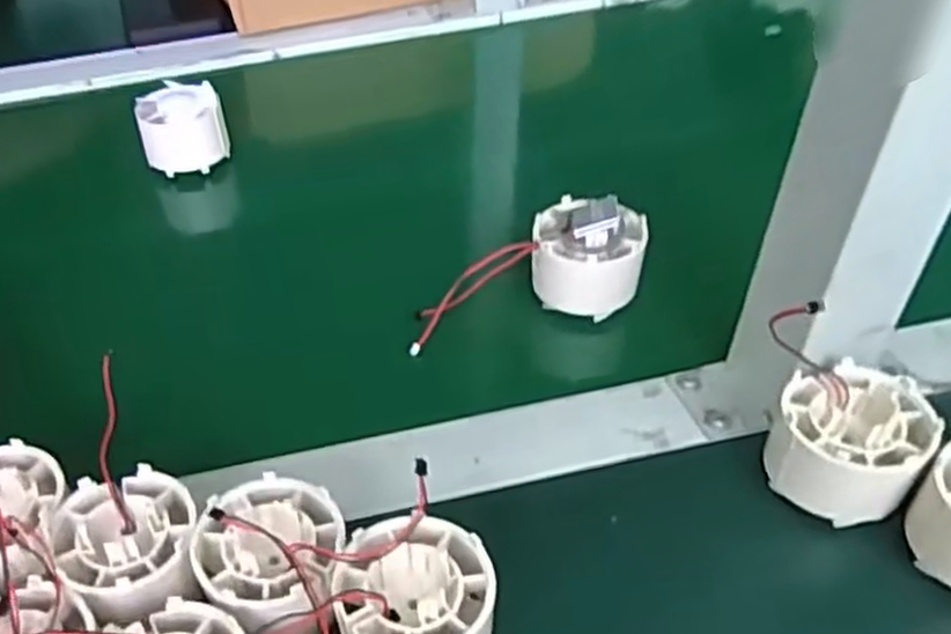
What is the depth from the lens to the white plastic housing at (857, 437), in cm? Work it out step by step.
Opposite edges: (886, 370), (809, 513)
True size across the view ≈ 6.0 cm
Apparent size = sqrt((886 - 809)^2 + (513 - 370)^2) = 162 px
Focal length ≈ 870 px
Depth = focal length * true size / apparent size = 870 * 6.0 / 162 = 32.2 cm
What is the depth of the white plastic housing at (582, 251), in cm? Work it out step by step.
Opposite edges: (594, 197), (595, 322)
True size across the view ≈ 6.0 cm
Apparent size = sqrt((595 - 594)^2 + (322 - 197)^2) = 125 px
Depth = focal length * true size / apparent size = 870 * 6.0 / 125 = 41.8 cm
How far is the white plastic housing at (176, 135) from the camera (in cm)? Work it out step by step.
Opposite edges: (172, 81), (172, 178)
True size across the view ≈ 6.0 cm
Apparent size = 178 - 81 = 97 px
Depth = focal length * true size / apparent size = 870 * 6.0 / 97 = 53.8 cm
